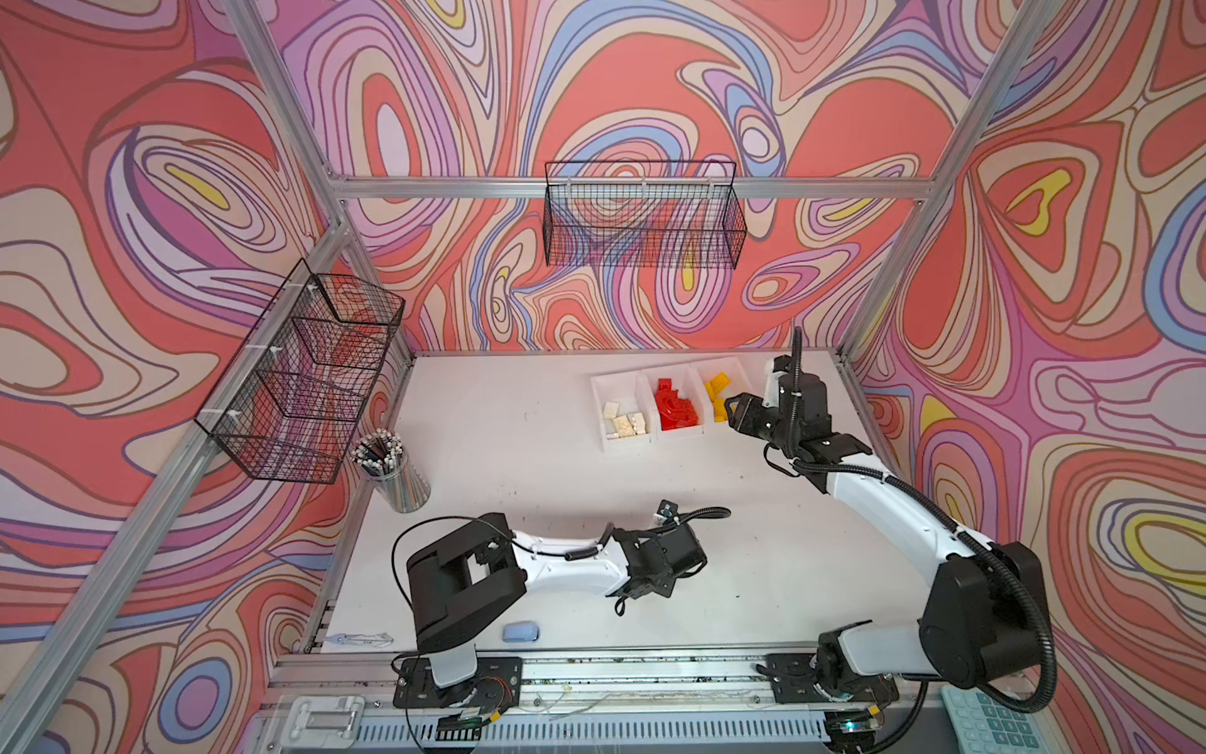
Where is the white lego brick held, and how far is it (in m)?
(624, 428), 1.064 m
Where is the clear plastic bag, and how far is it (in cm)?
(379, 639), 78.3 cm
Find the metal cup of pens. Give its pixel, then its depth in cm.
(380, 455), 85.2 cm
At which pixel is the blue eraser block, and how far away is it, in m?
(512, 633), 0.783 m
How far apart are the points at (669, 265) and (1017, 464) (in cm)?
75.9
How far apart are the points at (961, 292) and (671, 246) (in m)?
0.577
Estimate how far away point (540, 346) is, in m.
1.276
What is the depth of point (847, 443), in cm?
62.9
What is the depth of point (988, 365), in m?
0.811
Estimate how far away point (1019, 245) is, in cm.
75.6
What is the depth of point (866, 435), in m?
1.087
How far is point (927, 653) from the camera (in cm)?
47.3
